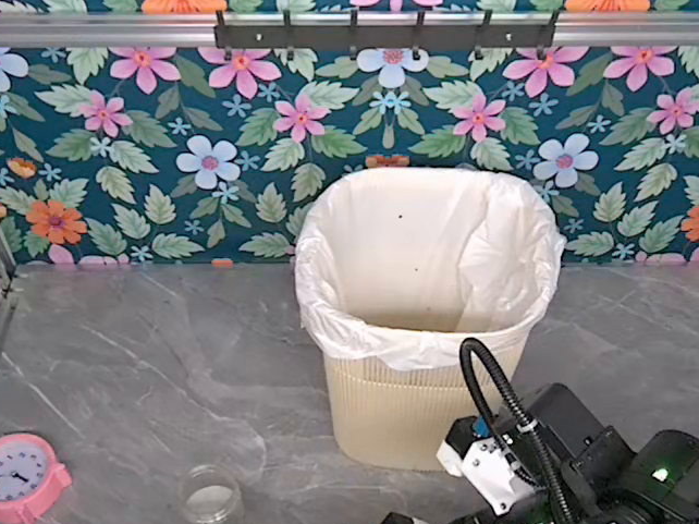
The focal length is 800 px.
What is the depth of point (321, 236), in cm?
84.4
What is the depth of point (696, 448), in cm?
54.7
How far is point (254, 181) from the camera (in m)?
1.143
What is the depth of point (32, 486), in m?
0.960
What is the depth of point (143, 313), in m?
1.177
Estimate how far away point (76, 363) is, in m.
1.116
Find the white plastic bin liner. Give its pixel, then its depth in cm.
(421, 268), 98.4 cm
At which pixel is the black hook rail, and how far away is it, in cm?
(228, 34), 93.0 cm
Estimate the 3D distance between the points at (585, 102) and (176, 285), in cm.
63.5
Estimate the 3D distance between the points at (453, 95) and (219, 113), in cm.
30.8
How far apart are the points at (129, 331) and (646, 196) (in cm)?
77.7
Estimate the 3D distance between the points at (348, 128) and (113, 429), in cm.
50.9
